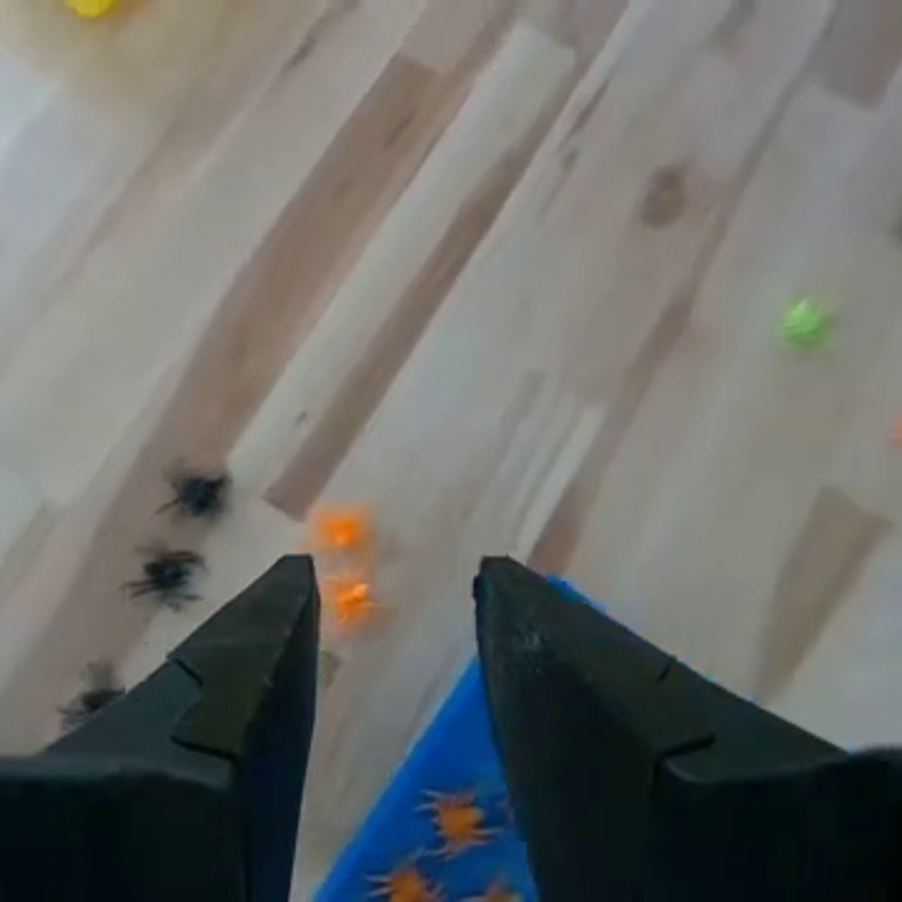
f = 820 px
- To move the black spider at [171, 567] farther from the frame's centre, would a left or right pan of the camera help?
- right
- Using only one horizontal arrow key, which one, right or left, walks a crosshair from the black spider at [171, 567] onto the orange spider at [457, 813]?
- right
